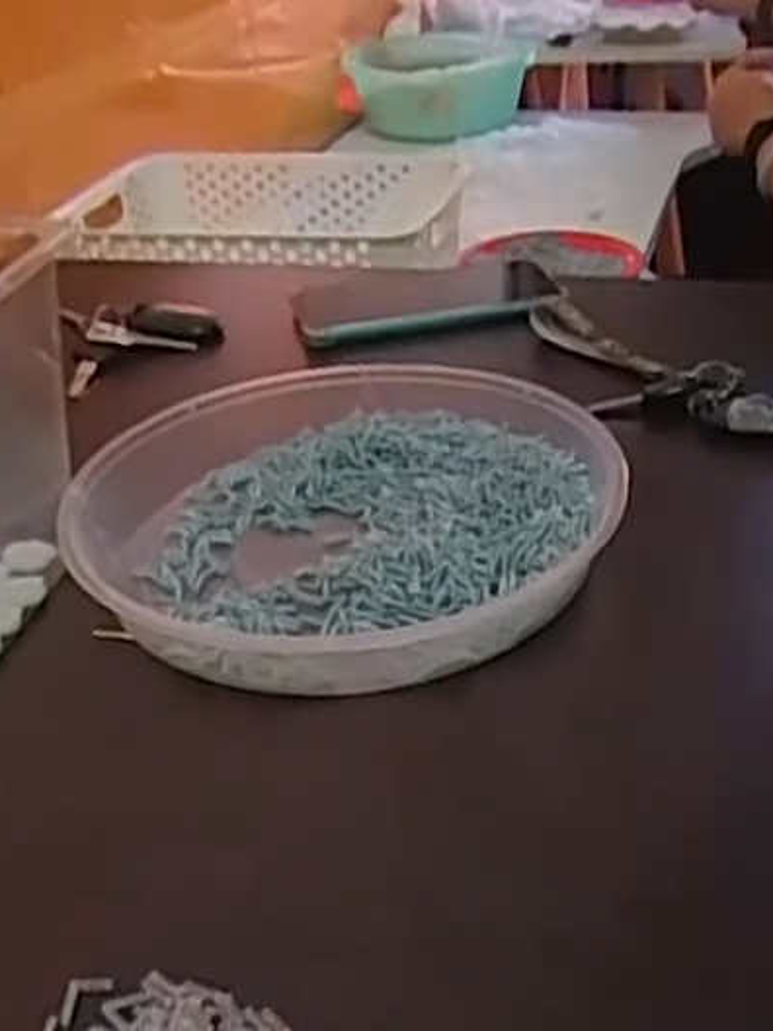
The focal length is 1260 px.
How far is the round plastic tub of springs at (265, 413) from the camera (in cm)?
54.7
